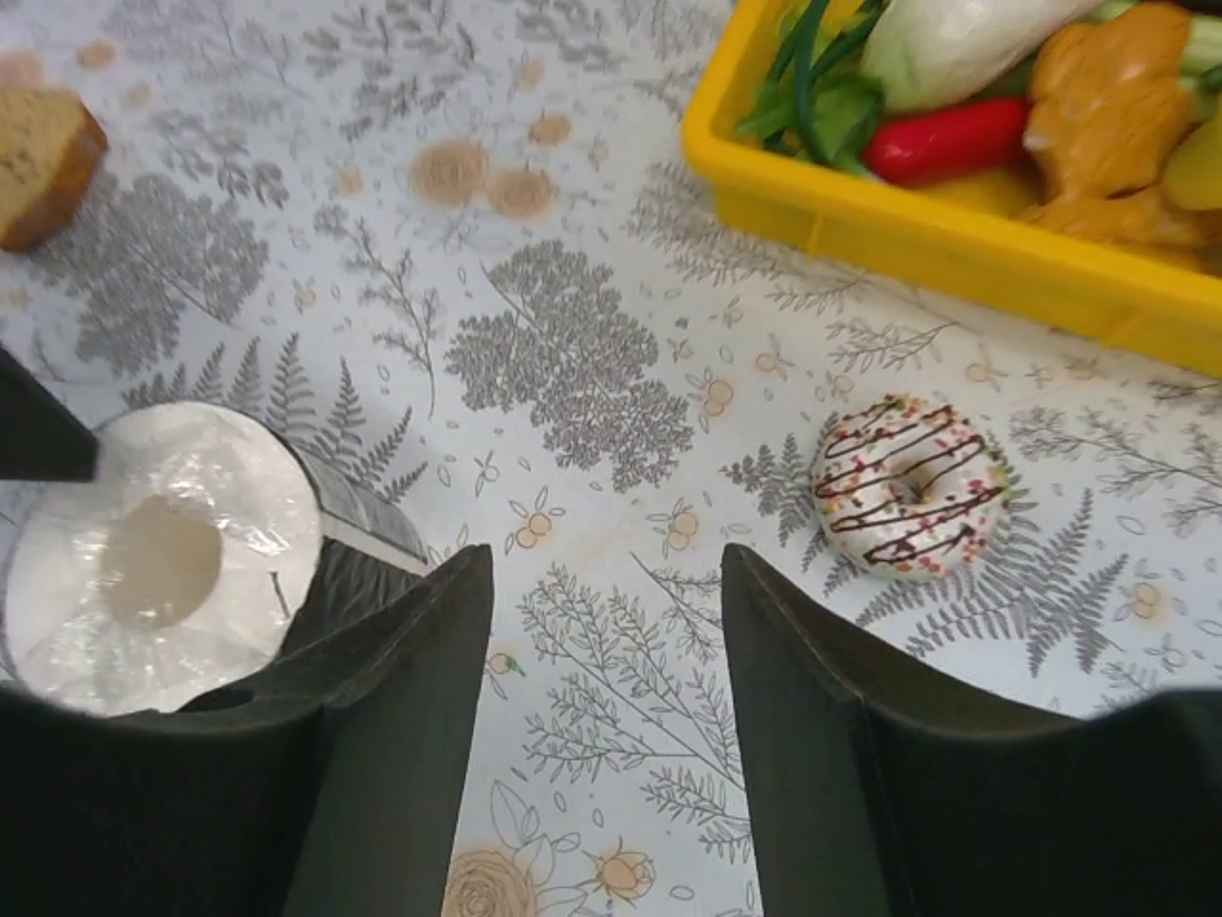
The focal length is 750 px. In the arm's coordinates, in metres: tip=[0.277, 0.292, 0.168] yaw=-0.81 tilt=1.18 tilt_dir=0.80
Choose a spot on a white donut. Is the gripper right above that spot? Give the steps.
White donut: pixel (909, 486)
Going straight down, the gripper lands at: (652, 635)
Gap right in the image ≈ 0.098 m
Gap up in the image ≈ 0.051 m
Image right, in the arm's axes = (cos(yaw), sin(yaw)) = (cos(-0.81), sin(-0.81)) = (0.689, -0.724)
Image up, in the arm's axes = (-sin(yaw), cos(yaw)) = (0.724, 0.689)
Move = gap right × image right + gap up × image up = 0.098 × (0.689, -0.724) + 0.051 × (0.724, 0.689) = (0.104, -0.036) m
Target = tip + move = (0.277, 0.292) + (0.104, -0.036) = (0.381, 0.256) m
Distance to move = √(0.104² + (-0.036)²) = 0.110 m
Lined up (within 0.02 m)? 0.110 ≥ 0.02, so no
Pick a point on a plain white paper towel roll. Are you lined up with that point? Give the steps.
Plain white paper towel roll: pixel (159, 577)
Going straight down, the gripper lands at: (652, 635)
Gap right in the image ≈ -0.138 m
Gap up in the image ≈ 0.009 m
Image right, in the arm's axes = (cos(yaw), sin(yaw)) = (cos(-0.81), sin(-0.81)) = (0.689, -0.724)
Image up, in the arm's axes = (-sin(yaw), cos(yaw)) = (0.724, 0.689)
Move = gap right × image right + gap up × image up = -0.138 × (0.689, -0.724) + 0.009 × (0.724, 0.689) = (-0.089, 0.106) m
Target = tip + move = (0.277, 0.292) + (-0.089, 0.106) = (0.188, 0.398) m
Distance to move = √((-0.089)² + 0.106²) = 0.138 m
Lined up (within 0.02 m)? 0.138 ≥ 0.02, so no
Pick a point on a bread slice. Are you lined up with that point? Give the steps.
Bread slice: pixel (52, 144)
Going straight down, the gripper lands at: (652, 635)
Gap right in the image ≈ -0.296 m
Gap up in the image ≈ 0.242 m
Image right, in the arm's axes = (cos(yaw), sin(yaw)) = (cos(-0.81), sin(-0.81)) = (0.689, -0.724)
Image up, in the arm's axes = (-sin(yaw), cos(yaw)) = (0.724, 0.689)
Move = gap right × image right + gap up × image up = -0.296 × (0.689, -0.724) + 0.242 × (0.724, 0.689) = (-0.029, 0.381) m
Target = tip + move = (0.277, 0.292) + (-0.029, 0.381) = (0.248, 0.673) m
Distance to move = √((-0.029)² + 0.381²) = 0.382 m
Lined up (within 0.02 m)? 0.382 ≥ 0.02, so no
